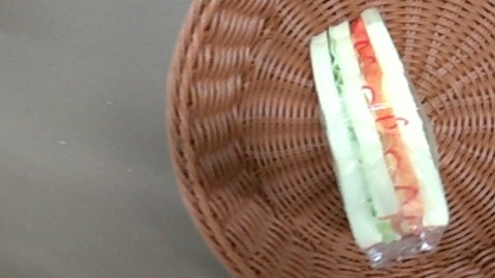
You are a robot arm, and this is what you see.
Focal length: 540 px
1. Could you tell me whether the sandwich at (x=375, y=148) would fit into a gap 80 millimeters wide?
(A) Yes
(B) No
(A)
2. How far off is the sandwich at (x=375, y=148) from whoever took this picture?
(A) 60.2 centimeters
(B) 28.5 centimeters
(B)
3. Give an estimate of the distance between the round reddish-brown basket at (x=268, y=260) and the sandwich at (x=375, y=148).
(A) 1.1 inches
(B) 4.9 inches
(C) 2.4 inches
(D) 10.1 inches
(B)
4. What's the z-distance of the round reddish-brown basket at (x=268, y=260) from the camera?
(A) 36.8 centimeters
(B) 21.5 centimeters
(A)
